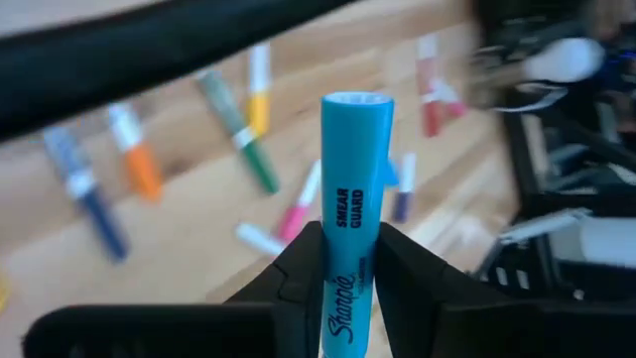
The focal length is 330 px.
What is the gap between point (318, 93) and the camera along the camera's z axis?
32.0 centimetres

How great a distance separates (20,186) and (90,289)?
0.232 ft

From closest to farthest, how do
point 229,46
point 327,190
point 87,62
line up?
point 327,190
point 87,62
point 229,46

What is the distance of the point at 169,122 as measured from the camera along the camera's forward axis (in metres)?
0.232

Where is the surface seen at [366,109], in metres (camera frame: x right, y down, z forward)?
(0.011, -0.016, 0.076)

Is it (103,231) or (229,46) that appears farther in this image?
(229,46)

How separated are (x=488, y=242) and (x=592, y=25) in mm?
350

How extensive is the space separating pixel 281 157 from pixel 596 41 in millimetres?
487

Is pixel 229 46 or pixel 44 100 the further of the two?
pixel 229 46

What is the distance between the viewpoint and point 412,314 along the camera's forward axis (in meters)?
0.070

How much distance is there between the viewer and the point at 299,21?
31.1cm

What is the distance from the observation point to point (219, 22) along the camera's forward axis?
255 mm

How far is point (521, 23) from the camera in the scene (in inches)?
20.08

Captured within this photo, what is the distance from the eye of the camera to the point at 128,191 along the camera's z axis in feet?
0.699

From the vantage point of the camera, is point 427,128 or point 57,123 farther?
point 427,128

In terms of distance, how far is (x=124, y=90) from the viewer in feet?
0.700

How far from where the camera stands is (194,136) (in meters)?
0.242

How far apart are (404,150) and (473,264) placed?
23.8 cm

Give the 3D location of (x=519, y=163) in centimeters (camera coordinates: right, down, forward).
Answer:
(38.4, -2.9, 61.4)

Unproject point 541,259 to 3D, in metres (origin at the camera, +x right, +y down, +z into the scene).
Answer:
(0.452, 0.163, 0.648)

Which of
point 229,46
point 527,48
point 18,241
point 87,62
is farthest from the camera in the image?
point 527,48

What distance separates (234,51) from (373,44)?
180 millimetres

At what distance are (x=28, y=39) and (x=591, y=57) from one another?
1.946 feet
